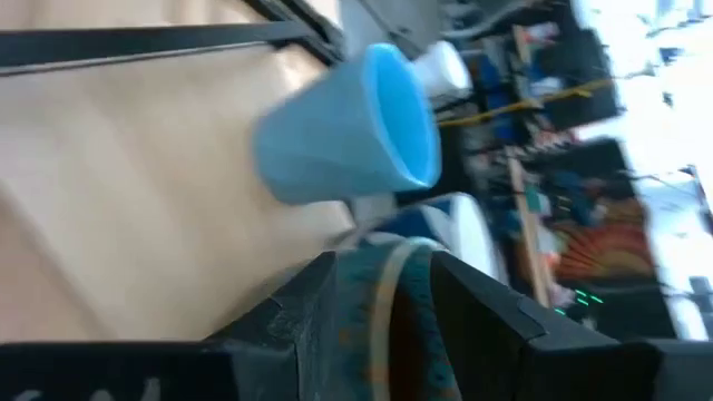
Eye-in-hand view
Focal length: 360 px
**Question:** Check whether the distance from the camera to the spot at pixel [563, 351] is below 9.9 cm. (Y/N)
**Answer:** Y

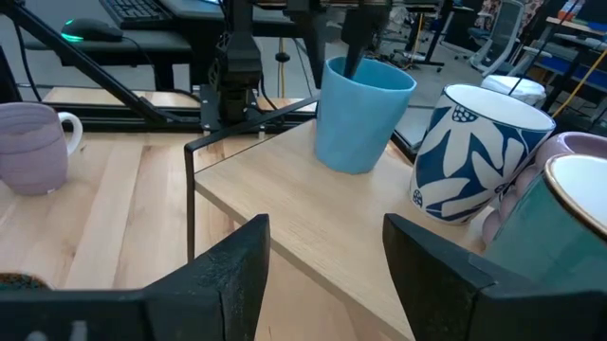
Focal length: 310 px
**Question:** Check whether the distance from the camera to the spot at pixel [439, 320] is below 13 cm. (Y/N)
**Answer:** Y

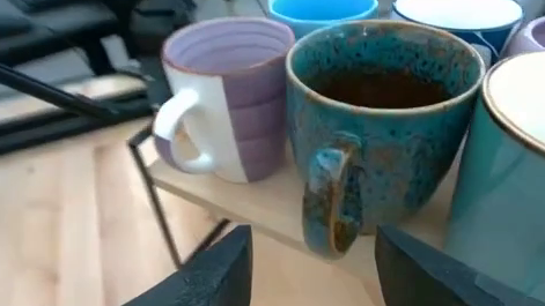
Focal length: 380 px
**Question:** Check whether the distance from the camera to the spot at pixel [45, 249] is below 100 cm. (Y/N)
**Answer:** Y

